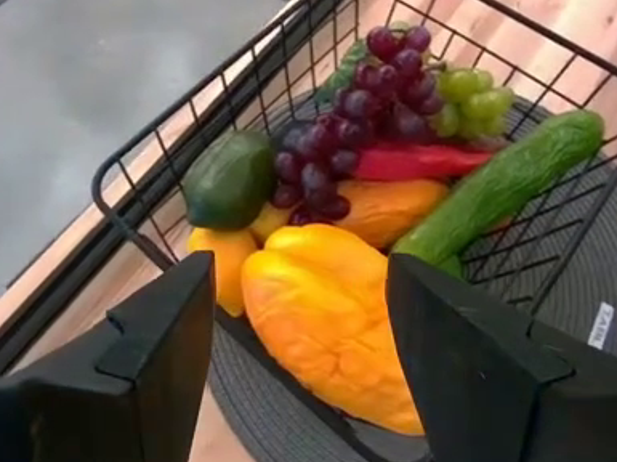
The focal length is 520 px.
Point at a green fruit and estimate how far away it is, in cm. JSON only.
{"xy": [229, 182], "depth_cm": 33.4}
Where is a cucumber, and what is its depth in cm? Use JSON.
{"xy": [528, 166], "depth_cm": 31.9}
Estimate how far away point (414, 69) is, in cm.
31.0
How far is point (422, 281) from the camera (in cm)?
9.0
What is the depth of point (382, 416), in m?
0.23
